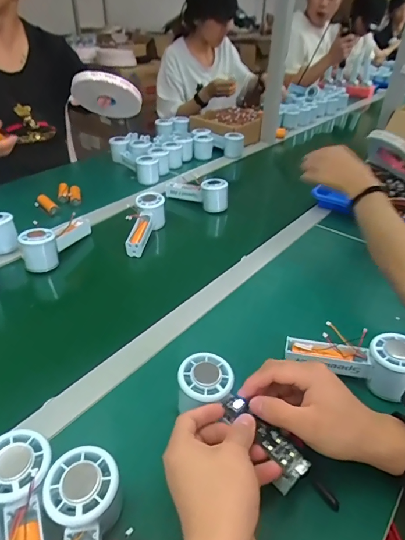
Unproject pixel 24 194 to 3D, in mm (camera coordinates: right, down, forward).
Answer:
(-492, -208, 1028)

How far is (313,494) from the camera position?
349 mm

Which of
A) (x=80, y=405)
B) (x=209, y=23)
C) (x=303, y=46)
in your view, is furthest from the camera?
(x=303, y=46)

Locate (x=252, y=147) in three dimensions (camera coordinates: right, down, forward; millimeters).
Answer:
(159, -387, 1177)

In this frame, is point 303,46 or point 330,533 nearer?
point 330,533

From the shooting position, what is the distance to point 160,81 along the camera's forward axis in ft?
4.69

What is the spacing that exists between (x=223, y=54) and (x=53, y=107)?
717 mm

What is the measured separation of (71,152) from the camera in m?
1.02

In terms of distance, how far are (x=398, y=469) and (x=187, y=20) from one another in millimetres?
1547

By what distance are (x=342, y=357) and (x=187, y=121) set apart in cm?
95.6

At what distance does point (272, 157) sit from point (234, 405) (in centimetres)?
109.1

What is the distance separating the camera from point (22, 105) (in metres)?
1.03

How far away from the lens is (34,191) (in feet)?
3.39

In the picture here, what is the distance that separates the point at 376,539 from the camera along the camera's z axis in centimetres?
32.1

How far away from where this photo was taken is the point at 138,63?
176.5 centimetres

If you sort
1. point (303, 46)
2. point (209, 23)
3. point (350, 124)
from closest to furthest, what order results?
point (209, 23)
point (303, 46)
point (350, 124)

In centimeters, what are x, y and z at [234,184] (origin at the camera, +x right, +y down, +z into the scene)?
(10.4, -27.5, 120.3)

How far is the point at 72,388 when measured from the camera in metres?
0.45

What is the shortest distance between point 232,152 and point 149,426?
886 mm

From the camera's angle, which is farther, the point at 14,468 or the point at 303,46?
the point at 303,46

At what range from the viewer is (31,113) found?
41.51 inches

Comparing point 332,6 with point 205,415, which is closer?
point 205,415

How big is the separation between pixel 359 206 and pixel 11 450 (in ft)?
1.74
